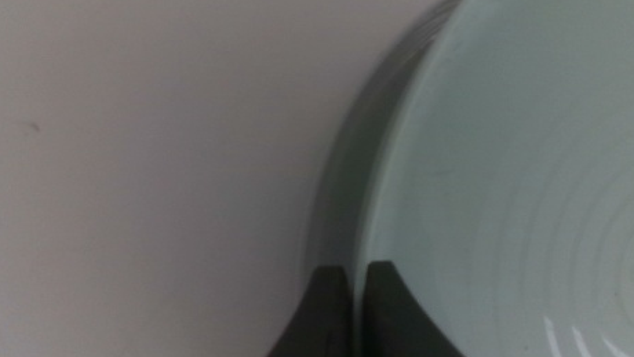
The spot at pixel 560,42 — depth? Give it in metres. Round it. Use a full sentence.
From the lens, the spot at pixel 560,42 is about 0.13 metres away.
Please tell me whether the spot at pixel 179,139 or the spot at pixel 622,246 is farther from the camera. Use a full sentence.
Between the spot at pixel 179,139 and the spot at pixel 622,246, the one lying at greater depth is the spot at pixel 179,139.
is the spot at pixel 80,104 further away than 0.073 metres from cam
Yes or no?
yes
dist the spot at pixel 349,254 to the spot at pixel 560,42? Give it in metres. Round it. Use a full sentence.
The vector from the spot at pixel 349,254 to the spot at pixel 560,42 has a length of 0.08 metres.
